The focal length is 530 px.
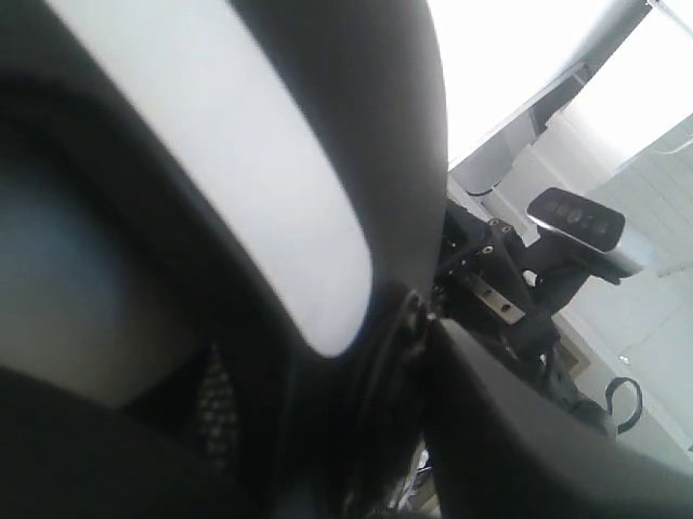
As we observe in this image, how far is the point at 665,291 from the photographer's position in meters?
4.514

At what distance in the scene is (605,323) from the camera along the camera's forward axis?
4456 mm

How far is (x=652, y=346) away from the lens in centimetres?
446.5

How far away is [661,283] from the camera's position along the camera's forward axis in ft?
14.833

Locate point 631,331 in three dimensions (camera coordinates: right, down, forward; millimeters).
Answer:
(2380, 799, 4462)

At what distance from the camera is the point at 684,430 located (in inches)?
174.85

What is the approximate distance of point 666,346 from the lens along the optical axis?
447.3cm

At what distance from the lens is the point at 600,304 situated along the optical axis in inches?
175.96

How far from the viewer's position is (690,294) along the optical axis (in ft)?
14.844

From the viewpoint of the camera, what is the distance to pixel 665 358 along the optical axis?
14.654ft
